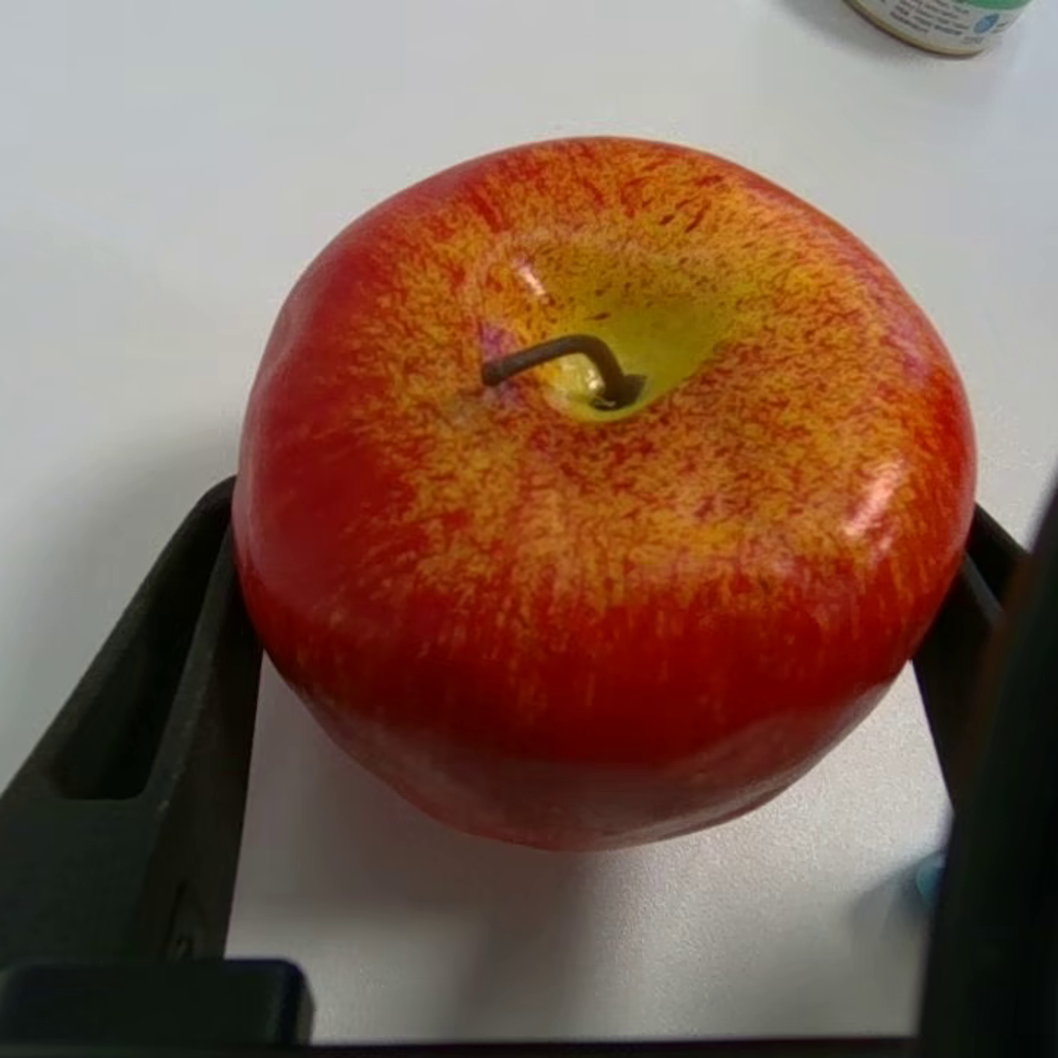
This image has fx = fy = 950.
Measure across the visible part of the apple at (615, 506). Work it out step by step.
Actual span ~ 6.5 cm
Endpoints: (302, 278), (879, 698)
Apparent span = sqrt((879 - 302)**2 + (698 - 278)**2) = 714 px
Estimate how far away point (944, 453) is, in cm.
8.1
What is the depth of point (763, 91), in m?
0.219
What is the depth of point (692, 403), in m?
0.081
